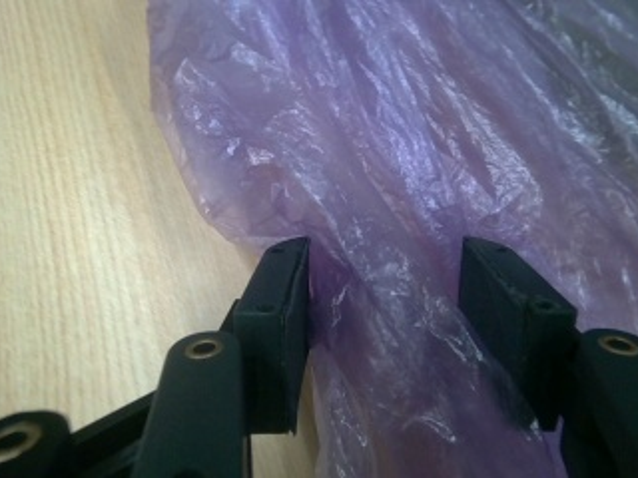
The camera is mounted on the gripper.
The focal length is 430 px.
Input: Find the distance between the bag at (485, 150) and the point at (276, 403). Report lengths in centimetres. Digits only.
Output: 8.5
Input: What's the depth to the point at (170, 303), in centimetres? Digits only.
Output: 11.4
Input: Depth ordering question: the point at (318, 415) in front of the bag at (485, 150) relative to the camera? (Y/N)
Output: Y
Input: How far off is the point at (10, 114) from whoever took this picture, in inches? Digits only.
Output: 5.6
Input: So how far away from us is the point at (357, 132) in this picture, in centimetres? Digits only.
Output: 11.9
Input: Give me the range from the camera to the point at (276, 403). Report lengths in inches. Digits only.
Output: 2.8
